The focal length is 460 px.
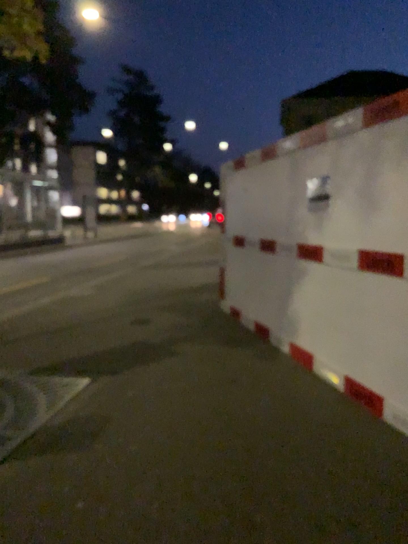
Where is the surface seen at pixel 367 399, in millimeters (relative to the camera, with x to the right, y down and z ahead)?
(1152, 935, 3242)

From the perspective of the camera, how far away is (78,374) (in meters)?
4.08

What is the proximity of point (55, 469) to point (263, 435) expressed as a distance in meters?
1.24

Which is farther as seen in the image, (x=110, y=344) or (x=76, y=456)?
(x=110, y=344)

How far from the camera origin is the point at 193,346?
4.90m

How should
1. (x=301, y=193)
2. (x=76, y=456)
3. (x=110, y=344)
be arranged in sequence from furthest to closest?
1. (x=110, y=344)
2. (x=301, y=193)
3. (x=76, y=456)

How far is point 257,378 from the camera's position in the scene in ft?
12.9

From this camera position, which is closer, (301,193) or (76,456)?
(76,456)

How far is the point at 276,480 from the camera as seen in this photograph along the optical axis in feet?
7.84

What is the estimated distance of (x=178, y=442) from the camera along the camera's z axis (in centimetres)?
283

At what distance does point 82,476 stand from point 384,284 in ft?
7.23

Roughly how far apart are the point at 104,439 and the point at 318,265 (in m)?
2.21

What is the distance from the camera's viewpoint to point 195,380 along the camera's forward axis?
3891 millimetres

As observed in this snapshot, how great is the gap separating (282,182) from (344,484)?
2966mm

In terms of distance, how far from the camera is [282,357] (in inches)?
180

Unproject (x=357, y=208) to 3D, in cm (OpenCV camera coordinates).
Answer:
(111, -42, 335)

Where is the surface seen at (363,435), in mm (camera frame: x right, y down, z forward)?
(986, 1044, 2848)

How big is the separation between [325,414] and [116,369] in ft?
6.25

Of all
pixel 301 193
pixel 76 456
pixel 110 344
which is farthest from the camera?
pixel 110 344

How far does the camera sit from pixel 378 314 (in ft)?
10.4

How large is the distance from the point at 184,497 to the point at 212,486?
0.52 ft

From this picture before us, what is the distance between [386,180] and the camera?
301 centimetres
